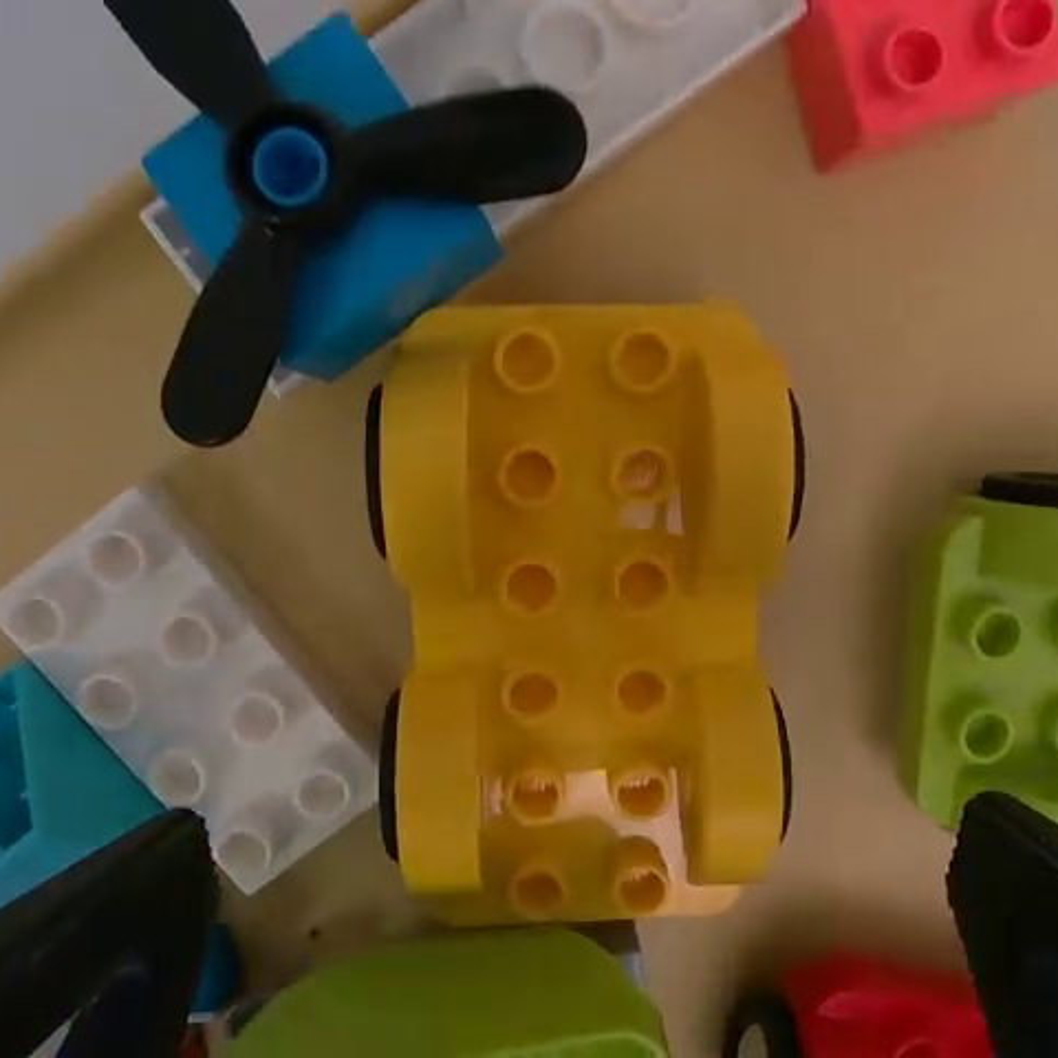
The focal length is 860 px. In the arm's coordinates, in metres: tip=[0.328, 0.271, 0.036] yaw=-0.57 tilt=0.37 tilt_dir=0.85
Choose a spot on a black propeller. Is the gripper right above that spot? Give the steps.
Black propeller: at (294, 175)
Spot straight below the gripper: (570, 742)
Gap right in the image: about -0.034 m
Gap up in the image: about 0.078 m
Image right, in the arm's axes = (cos(yaw), sin(yaw)) = (cos(-0.57), sin(-0.57)) = (0.842, -0.540)
Image up, in the arm's axes = (-sin(yaw), cos(yaw)) = (0.540, 0.842)
Move = gap right * image right + gap up * image up = -0.034 * (0.842, -0.540) + 0.078 * (0.540, 0.842) = (0.013, 0.084) m
New position = tip + move = (0.328, 0.271) + (0.013, 0.084) = (0.341, 0.355) m
Distance to move = sqrt(0.013^2 + 0.084^2) = 0.085 m
Lined up (within 0.02 m)? 0.085 >= 0.02, so no
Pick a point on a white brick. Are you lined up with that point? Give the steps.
White brick: at (186, 682)
Spot straight below the gripper: (570, 742)
Gap right in the image: about -0.061 m
Gap up in the image: about 0.007 m
Image right, in the arm's axes = (cos(yaw), sin(yaw)) = (cos(-0.57), sin(-0.57)) = (0.842, -0.540)
Image up, in the arm's axes = (-sin(yaw), cos(yaw)) = (0.540, 0.842)
Move = gap right * image right + gap up * image up = -0.061 * (0.842, -0.540) + 0.007 * (0.540, 0.842) = (-0.048, 0.039) m
New position = tip + move = (0.328, 0.271) + (-0.048, 0.039) = (0.280, 0.310) m
Distance to move = sqrt((-0.048)^2 + 0.039^2) = 0.062 m
Lined up (within 0.02 m)? 0.062 >= 0.02, so no
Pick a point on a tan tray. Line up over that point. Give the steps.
Tan tray: at (880, 287)
Spot straight below the gripper: (570, 742)
Gap right in the image: about 0.056 m
Gap up in the image: about 0.073 m
Image right, in the arm's axes = (cos(yaw), sin(yaw)) = (cos(-0.57), sin(-0.57)) = (0.842, -0.540)
Image up, in the arm's axes = (-sin(yaw), cos(yaw)) = (0.540, 0.842)
Move = gap right * image right + gap up * image up = 0.056 * (0.842, -0.540) + 0.073 * (0.540, 0.842) = (0.087, 0.031) m
New position = tip + move = (0.328, 0.271) + (0.087, 0.031) = (0.415, 0.302) m
Distance to move = sqrt(0.087^2 + 0.031^2) = 0.092 m
Lined up before moving (within 0.02 m)? 0.092 >= 0.02, so no
